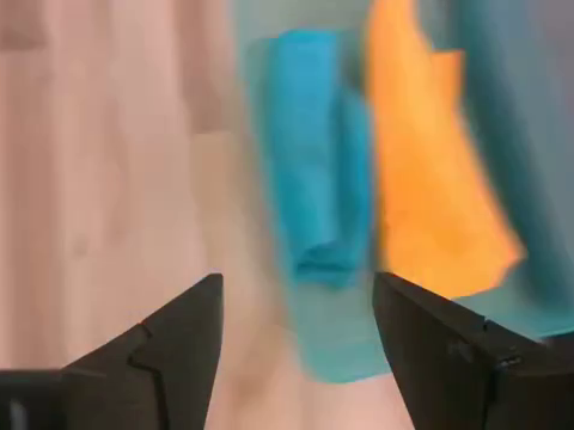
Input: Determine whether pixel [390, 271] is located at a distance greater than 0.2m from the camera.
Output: yes
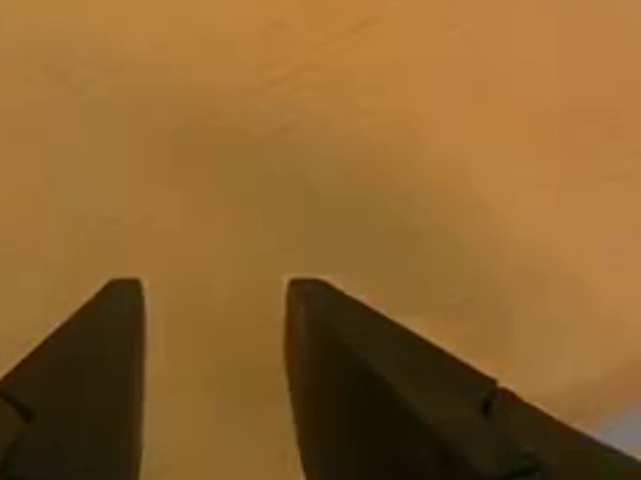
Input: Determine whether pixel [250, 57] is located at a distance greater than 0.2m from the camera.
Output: no
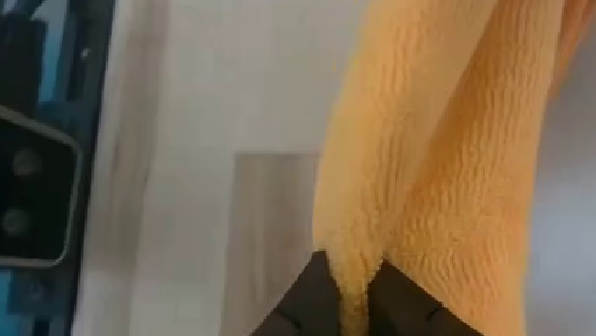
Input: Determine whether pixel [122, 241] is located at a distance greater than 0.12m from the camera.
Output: yes
